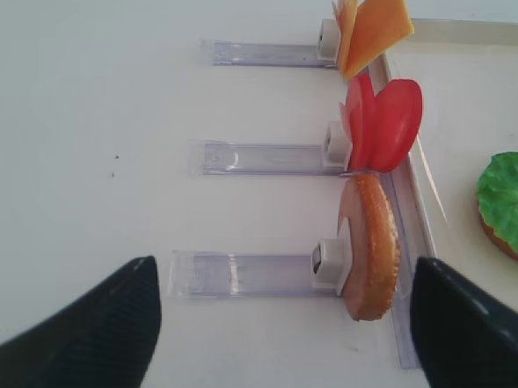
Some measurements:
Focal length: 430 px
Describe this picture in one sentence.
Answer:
Colourful pieces that look like toy food stand beside small white blocks on a pale surface with grey strips, with a green leafy-looking piece at the right and blurry dark gripper fingers at the bottom.
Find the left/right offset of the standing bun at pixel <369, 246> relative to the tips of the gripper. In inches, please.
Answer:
Right 2.0 in.
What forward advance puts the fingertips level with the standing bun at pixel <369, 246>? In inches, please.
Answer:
~4.5 in.
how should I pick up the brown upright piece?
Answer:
Pinch it gently across its flat faces.
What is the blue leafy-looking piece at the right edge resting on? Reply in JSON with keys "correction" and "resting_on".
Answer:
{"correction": "the leafy-looking piece is green, not blue", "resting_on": "a brown round piece"}
